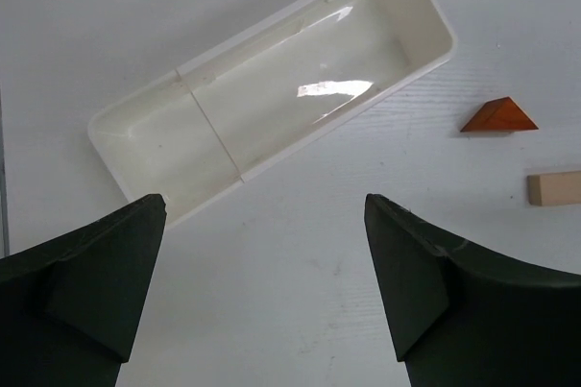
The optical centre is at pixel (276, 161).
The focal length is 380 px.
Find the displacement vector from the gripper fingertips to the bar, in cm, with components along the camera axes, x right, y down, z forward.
(27.0, 0.8, 20.4)

